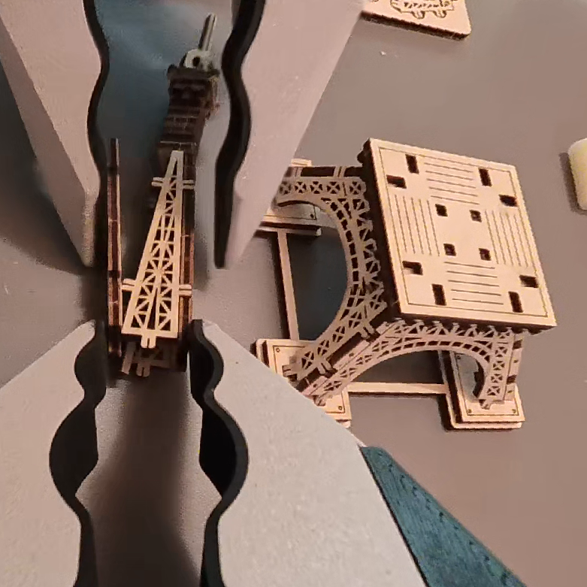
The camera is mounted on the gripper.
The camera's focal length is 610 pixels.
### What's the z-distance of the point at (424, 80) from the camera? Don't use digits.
two hundred fifty millimetres

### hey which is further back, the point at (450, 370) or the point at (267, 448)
the point at (450, 370)

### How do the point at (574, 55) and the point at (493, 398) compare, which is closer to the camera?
the point at (493, 398)

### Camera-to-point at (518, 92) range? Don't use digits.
two hundred seventy-two millimetres

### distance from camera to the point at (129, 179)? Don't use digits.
one hundred seventy-four millimetres

